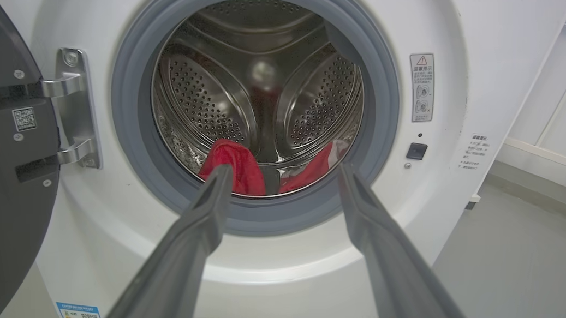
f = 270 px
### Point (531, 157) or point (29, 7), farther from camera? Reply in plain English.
Looks like point (531, 157).

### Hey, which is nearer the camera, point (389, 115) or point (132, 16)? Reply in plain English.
Point (132, 16) is closer to the camera.

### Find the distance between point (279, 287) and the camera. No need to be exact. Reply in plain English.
The depth is 43 cm.

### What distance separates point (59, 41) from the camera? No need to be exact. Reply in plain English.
Approximately 27 cm.

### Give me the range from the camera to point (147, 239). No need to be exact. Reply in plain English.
It's 40 cm away.

